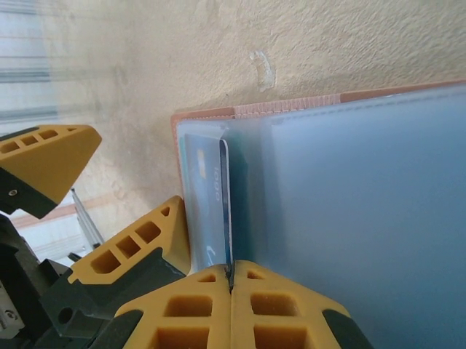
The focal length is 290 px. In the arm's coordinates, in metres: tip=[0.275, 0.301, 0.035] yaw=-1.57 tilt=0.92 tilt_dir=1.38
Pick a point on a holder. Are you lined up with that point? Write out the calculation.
Holder: pixel (219, 113)
Spot straight below the gripper: (277, 253)
Error right in the image ≈ -0.038 m
Error up in the image ≈ 0.047 m
Image right, in the arm's axes = (cos(yaw), sin(yaw)) = (cos(-1.57), sin(-1.57)) = (0.001, -1.000)
Image up, in the arm's axes = (-sin(yaw), cos(yaw)) = (1.000, 0.001)
Move = error right × image right + error up × image up = -0.038 × (0.001, -1.000) + 0.047 × (1.000, 0.001) = (0.047, 0.038) m
New position = tip + move = (0.275, 0.301) + (0.047, 0.038) = (0.322, 0.339) m
Length of the move = √(0.047² + 0.038²) = 0.060 m
Lined up (within 0.02 m)? 0.060 ≥ 0.02, so no
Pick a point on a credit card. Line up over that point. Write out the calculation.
Credit card: pixel (207, 197)
Spot straight below the gripper: (277, 253)
Error right in the image ≈ -0.037 m
Error up in the image ≈ 0.011 m
Image right, in the arm's axes = (cos(yaw), sin(yaw)) = (cos(-1.57), sin(-1.57)) = (0.001, -1.000)
Image up, in the arm's axes = (-sin(yaw), cos(yaw)) = (1.000, 0.001)
Move = error right × image right + error up × image up = -0.037 × (0.001, -1.000) + 0.011 × (1.000, 0.001) = (0.011, 0.037) m
New position = tip + move = (0.275, 0.301) + (0.011, 0.037) = (0.286, 0.338) m
Length of the move = √(0.011² + 0.037²) = 0.039 m
Lined up to begin with (within 0.02 m)? 0.039 ≥ 0.02, so no
